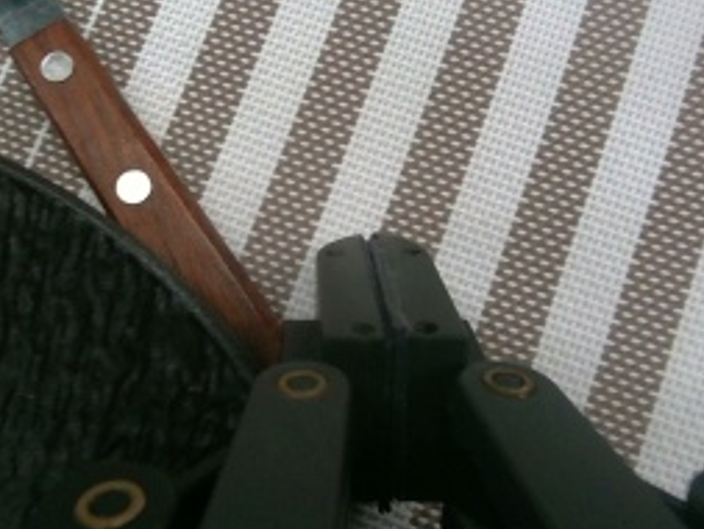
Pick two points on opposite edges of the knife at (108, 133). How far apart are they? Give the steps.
Actual size ≈ 1.3 cm
Opposite edges: (73, 157), (135, 115)
Size in the image = √((135 − 73)² + (157 − 115)²) = 75 px
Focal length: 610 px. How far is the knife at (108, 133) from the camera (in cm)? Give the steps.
Depth = focal length × actual size / size in the image = 610 × 1.3 / 75 = 10.6 cm
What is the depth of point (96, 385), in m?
0.095
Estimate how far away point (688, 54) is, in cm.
11.5
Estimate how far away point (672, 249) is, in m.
0.110
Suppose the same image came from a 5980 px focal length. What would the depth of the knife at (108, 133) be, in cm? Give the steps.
Depth = focal length × actual size / size in the image = 5980 × 1.3 / 75 = 103.7 cm
